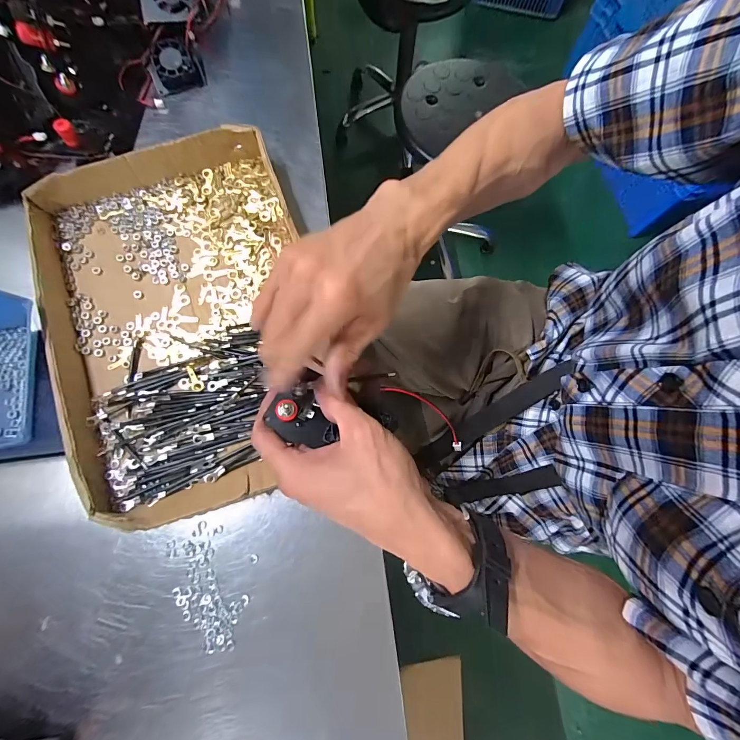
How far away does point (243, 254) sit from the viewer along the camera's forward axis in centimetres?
34.3

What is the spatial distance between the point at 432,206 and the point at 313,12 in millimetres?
1709

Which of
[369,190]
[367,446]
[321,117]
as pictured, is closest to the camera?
[367,446]

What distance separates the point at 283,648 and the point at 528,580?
29.7 cm

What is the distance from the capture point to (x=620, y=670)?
0.24 m

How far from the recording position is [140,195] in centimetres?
35.4

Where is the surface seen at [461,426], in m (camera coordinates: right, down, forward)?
(0.109, 0.068, 0.420)

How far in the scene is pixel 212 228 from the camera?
350mm

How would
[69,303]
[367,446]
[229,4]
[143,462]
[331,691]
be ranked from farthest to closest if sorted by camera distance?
[229,4] → [331,691] → [69,303] → [143,462] → [367,446]

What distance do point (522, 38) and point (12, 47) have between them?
1.95m

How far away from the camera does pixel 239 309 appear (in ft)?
1.07

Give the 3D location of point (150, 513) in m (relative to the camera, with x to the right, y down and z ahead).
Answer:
(-0.172, 0.112, 0.275)

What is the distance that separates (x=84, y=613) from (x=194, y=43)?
585 mm

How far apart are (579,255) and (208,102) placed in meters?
1.87

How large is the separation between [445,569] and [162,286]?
0.34 meters

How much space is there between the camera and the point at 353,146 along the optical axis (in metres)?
1.36

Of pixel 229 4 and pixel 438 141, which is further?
pixel 438 141

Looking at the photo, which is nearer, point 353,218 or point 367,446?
point 367,446

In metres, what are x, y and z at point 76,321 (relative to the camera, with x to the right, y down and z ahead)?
(-0.268, -0.045, 0.320)

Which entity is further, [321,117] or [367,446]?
[321,117]

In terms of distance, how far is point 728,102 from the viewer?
0.20 m

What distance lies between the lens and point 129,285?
0.33 m

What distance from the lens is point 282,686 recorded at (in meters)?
0.35
